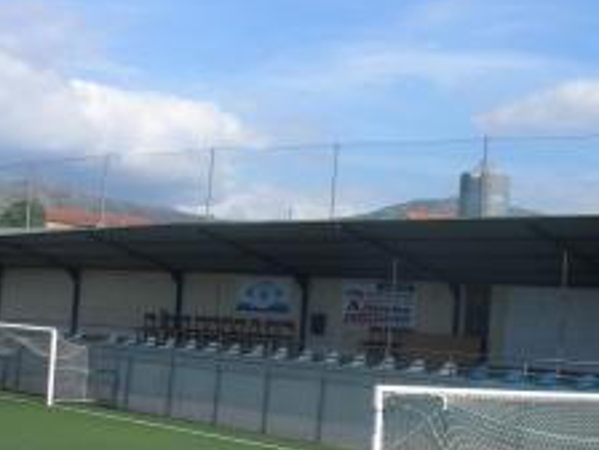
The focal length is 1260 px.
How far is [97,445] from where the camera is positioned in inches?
968

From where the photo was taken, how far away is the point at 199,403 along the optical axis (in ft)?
104

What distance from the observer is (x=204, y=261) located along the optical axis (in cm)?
3942

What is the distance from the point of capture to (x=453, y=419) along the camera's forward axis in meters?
14.5

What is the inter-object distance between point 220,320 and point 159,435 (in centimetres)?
1354

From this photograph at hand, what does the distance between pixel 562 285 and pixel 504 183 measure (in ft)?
11.4

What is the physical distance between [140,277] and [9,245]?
4579 mm

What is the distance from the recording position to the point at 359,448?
26931 millimetres

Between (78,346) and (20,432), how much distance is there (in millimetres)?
9372

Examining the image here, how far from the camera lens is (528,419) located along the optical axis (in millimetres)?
20220

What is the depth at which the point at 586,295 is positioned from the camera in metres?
31.7

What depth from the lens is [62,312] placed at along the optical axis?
160ft

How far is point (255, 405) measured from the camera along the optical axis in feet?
98.7

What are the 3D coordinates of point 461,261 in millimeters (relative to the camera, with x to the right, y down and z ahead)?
(4030, 894, 31221)

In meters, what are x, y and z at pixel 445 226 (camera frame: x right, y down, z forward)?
(3.31, 0.03, 28.50)

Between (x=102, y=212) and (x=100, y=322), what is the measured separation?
7.18 m

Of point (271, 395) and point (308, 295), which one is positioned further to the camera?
point (308, 295)

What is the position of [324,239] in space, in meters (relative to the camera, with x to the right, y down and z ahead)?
(0.67, 0.39, 32.75)

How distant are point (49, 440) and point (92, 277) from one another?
22.5 meters

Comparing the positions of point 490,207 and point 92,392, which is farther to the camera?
point 92,392
